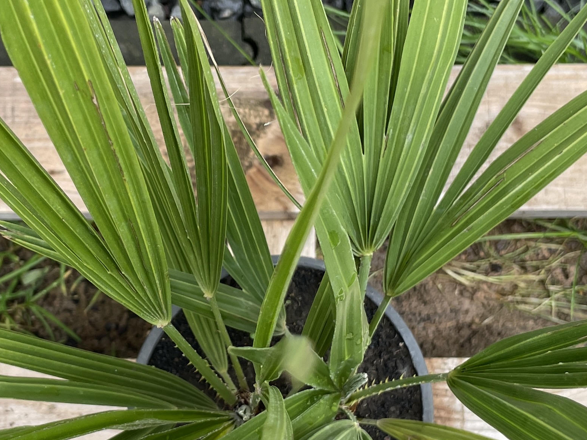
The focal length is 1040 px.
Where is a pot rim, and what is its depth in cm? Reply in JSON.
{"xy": [417, 364], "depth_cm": 59.8}
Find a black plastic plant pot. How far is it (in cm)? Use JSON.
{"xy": [377, 364], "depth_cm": 61.7}
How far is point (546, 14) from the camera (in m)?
0.793
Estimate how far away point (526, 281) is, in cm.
74.0
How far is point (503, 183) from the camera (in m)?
0.457
